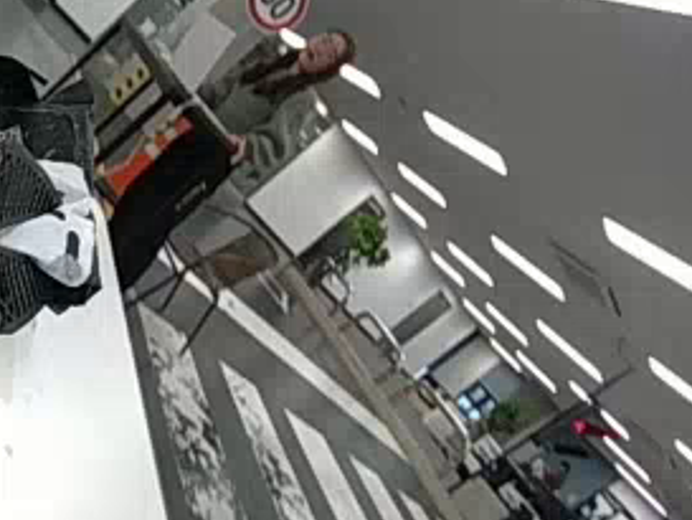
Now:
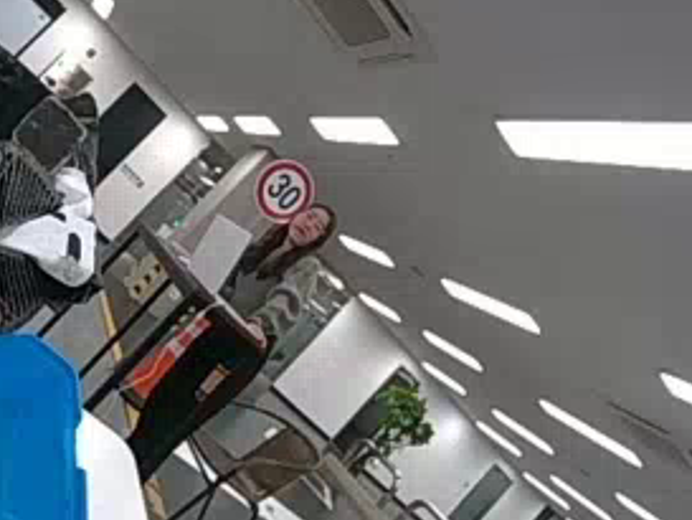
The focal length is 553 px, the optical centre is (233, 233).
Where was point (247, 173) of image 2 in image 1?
out of view
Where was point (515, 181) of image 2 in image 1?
[518, 12]
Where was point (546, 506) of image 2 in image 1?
[475, 327]
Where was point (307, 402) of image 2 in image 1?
[278, 220]
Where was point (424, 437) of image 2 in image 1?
[381, 261]
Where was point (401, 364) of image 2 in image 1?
[371, 193]
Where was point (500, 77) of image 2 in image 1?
out of view
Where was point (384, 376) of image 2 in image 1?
[353, 204]
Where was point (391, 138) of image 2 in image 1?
out of view
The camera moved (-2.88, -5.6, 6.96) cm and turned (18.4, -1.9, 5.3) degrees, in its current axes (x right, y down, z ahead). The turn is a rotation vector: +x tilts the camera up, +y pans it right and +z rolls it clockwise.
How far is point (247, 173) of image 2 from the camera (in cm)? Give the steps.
Match in image 1: out of view, so can't triangulate
Depth by eye ≈ 646.2 cm
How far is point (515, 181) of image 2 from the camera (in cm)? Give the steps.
Match in image 1: (518, 12)
Lens distortion: small
With the camera's turn undone = (518, 12) rotated by (-18.4, 1.9, -5.3) degrees = (506, 174)
Shift in x = 506 − 515 = -9 px, too small to triangulate
Depth by eye ≈ 348.4 cm
